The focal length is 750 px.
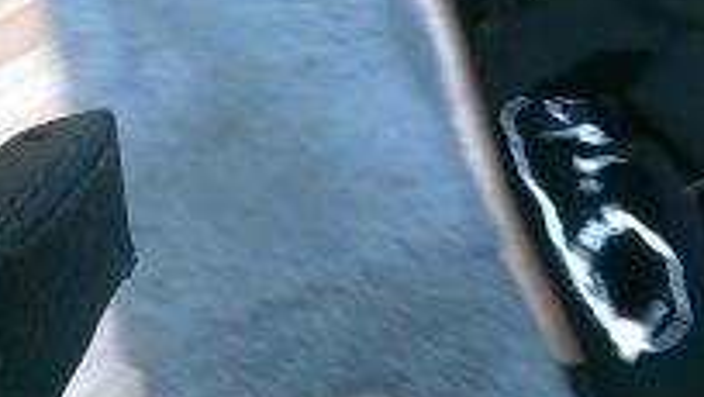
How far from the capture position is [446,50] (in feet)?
0.655

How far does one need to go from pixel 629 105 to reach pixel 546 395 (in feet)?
0.256

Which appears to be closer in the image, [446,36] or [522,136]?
[522,136]

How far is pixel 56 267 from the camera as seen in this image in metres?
0.083

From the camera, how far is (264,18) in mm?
185

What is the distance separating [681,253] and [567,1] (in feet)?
0.227

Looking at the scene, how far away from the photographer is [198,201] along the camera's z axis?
0.556ft

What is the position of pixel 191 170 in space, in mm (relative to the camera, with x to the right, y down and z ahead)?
(-37, -7, 173)

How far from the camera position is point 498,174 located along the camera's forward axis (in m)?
0.186

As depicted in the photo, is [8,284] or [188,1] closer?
[8,284]

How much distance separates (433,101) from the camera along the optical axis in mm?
182

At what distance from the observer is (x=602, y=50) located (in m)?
0.187

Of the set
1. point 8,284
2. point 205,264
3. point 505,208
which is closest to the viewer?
point 8,284

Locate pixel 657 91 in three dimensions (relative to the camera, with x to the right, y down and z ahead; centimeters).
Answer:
(7.5, -2.7, 18.2)

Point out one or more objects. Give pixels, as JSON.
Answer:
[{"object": "grey mitten", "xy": [308, 219]}]

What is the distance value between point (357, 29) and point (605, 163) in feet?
0.225

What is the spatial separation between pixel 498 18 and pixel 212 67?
73 millimetres

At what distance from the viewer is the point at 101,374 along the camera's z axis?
6.62 inches
